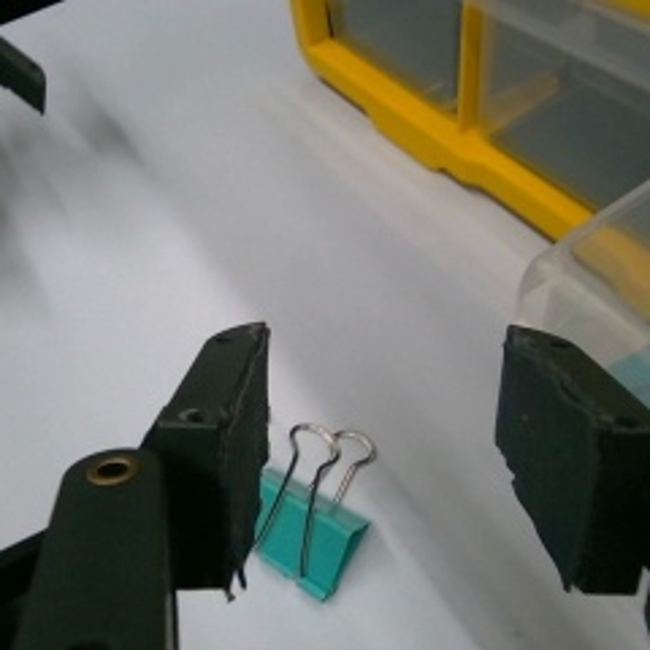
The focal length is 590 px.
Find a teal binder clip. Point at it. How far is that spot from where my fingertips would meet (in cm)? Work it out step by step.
Where the fingertips would meet: at (373, 369), depth ≈ 11.2 cm
Teal binder clip: at (310, 532), depth ≈ 18.9 cm
Ahead = object depth - fingertip depth = 18.9 - 11.2 = 7.7 cm
Right of the fingertips ≈ -1.4 cm
Down from the fingertips ≈ 5.8 cm
Distance = √(ahead² + right² + down²) = √(7.7² + (-1.4)² + 5.8²) = 9.7 cm
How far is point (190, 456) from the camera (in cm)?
6.9
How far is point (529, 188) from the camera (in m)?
0.254
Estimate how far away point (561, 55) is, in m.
0.211
